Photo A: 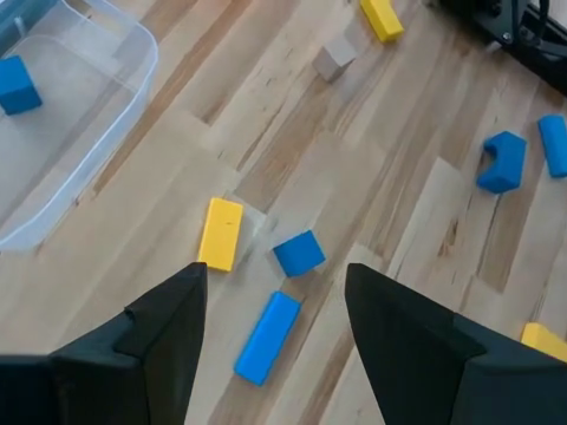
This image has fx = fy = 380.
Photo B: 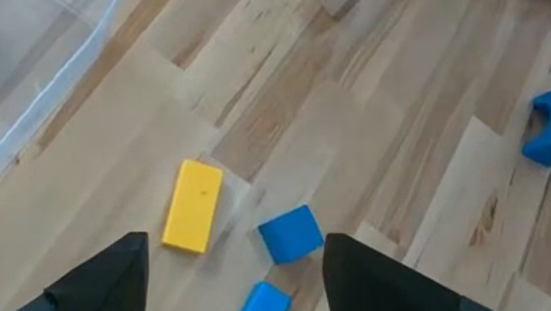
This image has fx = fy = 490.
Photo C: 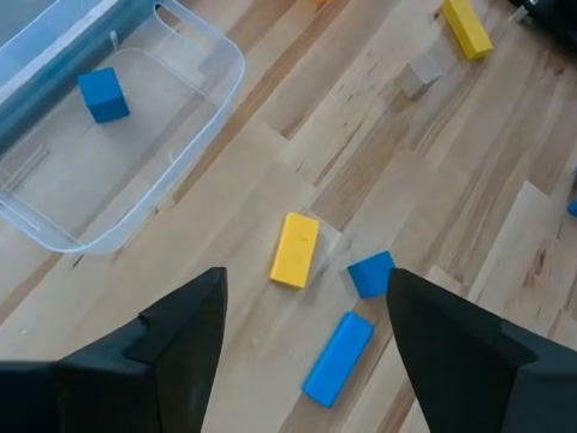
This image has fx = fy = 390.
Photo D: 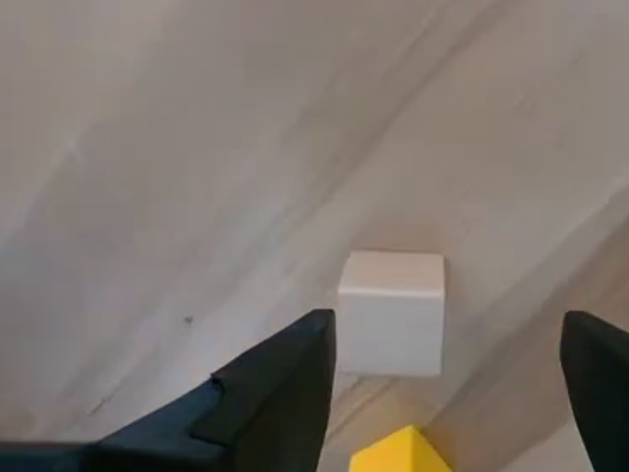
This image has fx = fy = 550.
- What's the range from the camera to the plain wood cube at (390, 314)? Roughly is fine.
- About 0.16 m
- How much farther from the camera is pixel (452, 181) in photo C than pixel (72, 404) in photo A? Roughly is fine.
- 0.36 m
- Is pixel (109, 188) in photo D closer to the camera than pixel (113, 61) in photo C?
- Yes
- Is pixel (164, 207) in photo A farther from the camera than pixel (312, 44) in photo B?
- No
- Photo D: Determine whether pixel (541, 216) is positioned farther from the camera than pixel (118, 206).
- No
